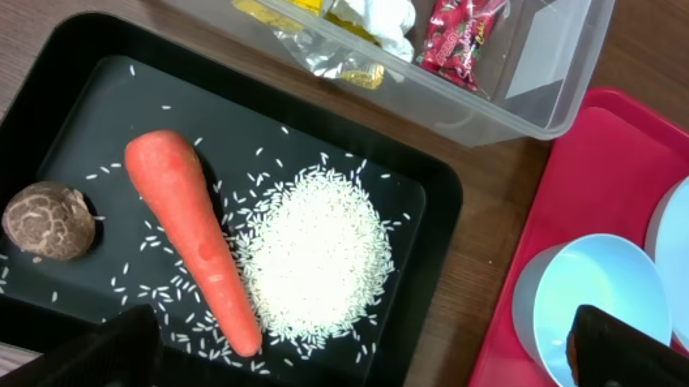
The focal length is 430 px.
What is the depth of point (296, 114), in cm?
29.0
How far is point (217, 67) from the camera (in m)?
0.268
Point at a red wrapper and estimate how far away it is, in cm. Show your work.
Location: (470, 1)
Opposite edges: (436, 4), (493, 23)
Size in the image = √((493 − 436)² + (23 − 4)²) = 60 px
Real size ≈ 4.8 cm
Distance = focal length × real size ÷ size in the image = 430 × 4.8 ÷ 60 = 34.4 cm
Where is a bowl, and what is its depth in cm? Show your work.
Location: (593, 271)
Opposite edges: (524, 349), (654, 266)
Size in the image = √((654 − 524)² + (349 − 266)²) = 154 px
Real size ≈ 11.8 cm
Distance = focal length × real size ÷ size in the image = 430 × 11.8 ÷ 154 = 32.9 cm
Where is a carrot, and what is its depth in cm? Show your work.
Location: (161, 157)
Opposite edges: (144, 135), (256, 321)
Size in the image = √((256 − 144)² + (321 − 135)²) = 217 px
Real size ≈ 13.3 cm
Distance = focal length × real size ÷ size in the image = 430 × 13.3 ÷ 217 = 26.4 cm
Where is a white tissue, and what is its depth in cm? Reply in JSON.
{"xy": [372, 4], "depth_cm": 28.6}
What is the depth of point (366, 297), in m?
0.302
